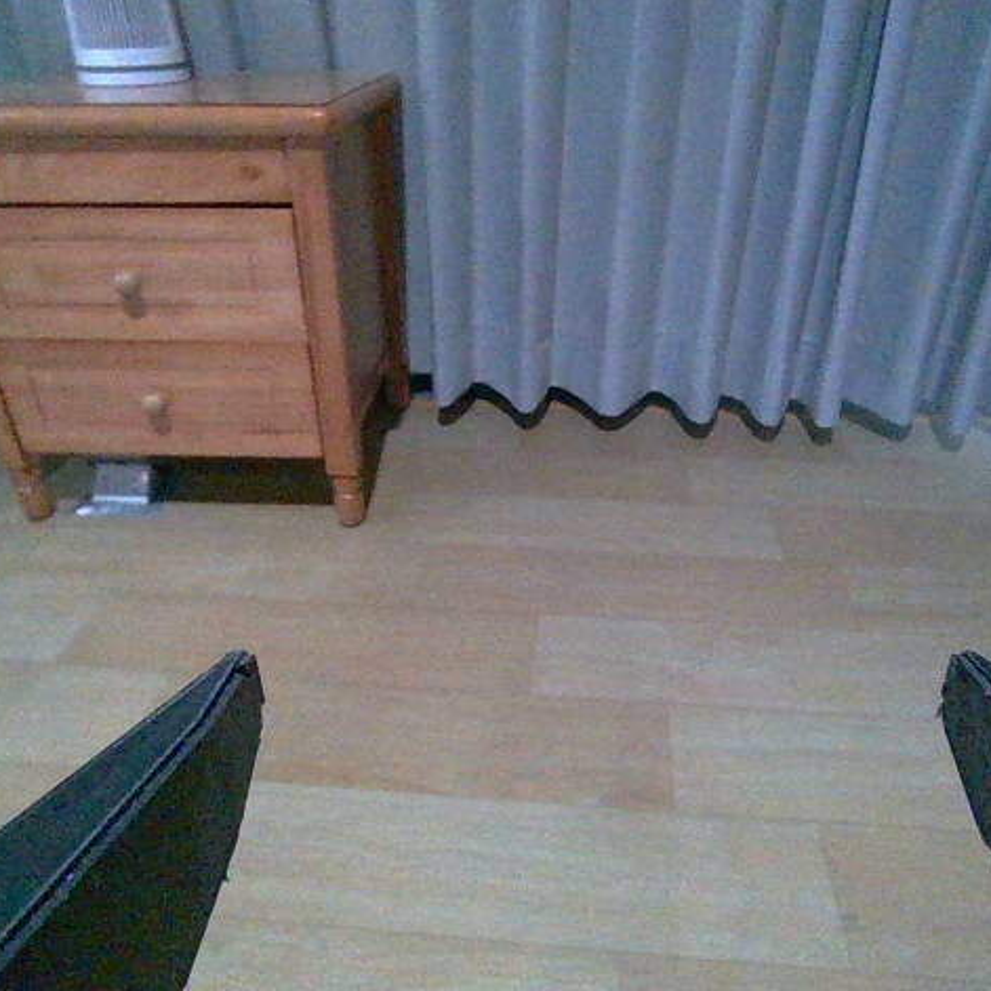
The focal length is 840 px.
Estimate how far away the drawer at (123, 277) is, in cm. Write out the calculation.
True span ≈ 14.2 cm
Edge pixels: (123, 339), (124, 209)
Apparent span = sqrt((124 - 123)^2 + (339 - 209)^2) = 130 px
Distance from the camera = focal length * true span / apparent span = 840 * 14.2 / 130 = 91.8 cm
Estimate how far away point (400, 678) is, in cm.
86.2
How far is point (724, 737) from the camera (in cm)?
80.1
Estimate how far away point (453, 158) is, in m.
1.063
